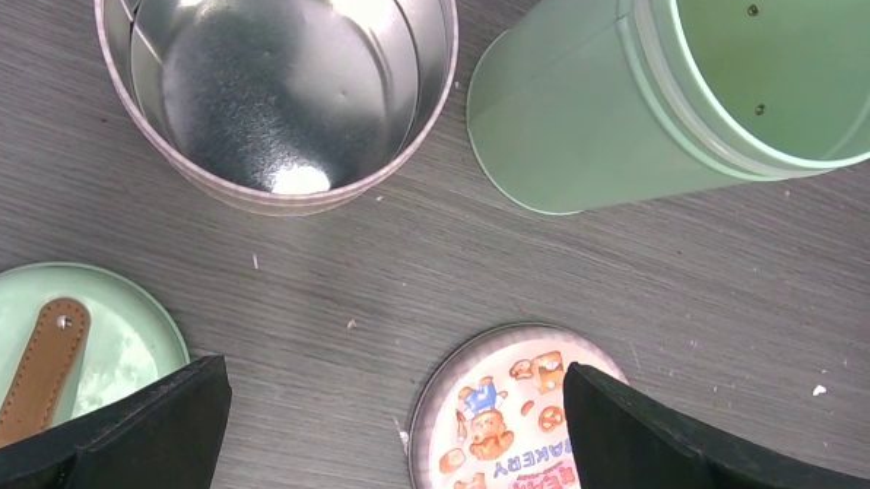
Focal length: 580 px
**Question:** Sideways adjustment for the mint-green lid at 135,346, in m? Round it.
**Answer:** left: 0.11 m

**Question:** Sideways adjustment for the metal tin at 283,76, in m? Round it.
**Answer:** left: 0.06 m

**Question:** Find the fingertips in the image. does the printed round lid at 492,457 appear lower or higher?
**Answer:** lower

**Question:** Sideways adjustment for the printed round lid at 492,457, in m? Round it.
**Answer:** right: 0.05 m

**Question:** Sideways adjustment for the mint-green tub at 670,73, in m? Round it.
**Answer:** right: 0.08 m

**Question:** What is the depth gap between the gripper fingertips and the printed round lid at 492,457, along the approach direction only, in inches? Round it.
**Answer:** 2 in

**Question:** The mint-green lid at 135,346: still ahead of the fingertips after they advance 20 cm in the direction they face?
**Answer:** no

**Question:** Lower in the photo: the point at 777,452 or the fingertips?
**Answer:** the point at 777,452

